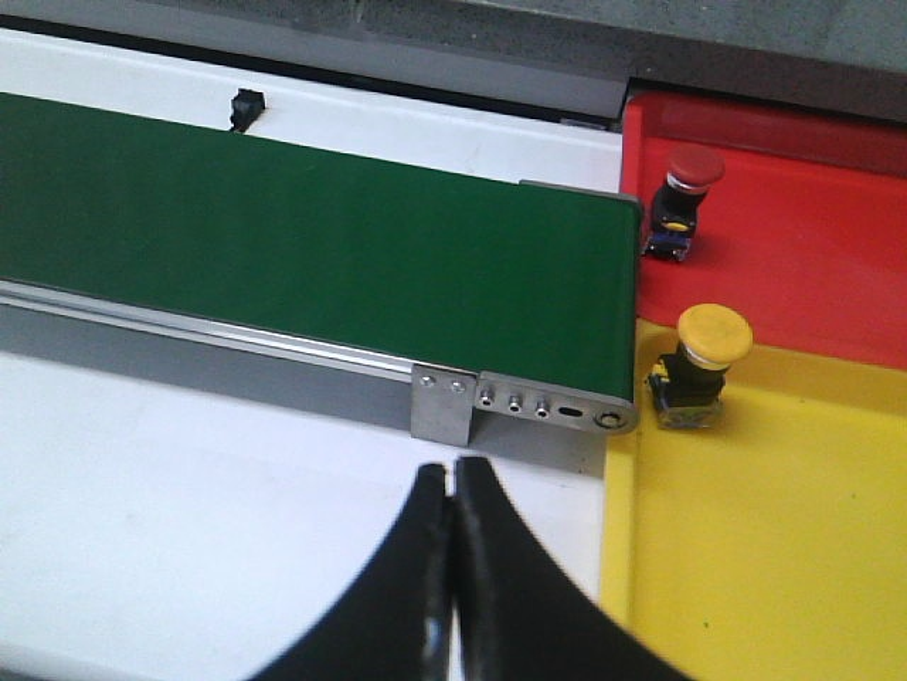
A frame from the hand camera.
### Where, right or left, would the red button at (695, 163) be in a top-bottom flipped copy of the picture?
right

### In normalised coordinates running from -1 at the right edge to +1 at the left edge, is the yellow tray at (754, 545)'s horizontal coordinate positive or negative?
negative

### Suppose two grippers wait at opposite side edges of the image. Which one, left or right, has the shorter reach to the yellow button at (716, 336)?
right

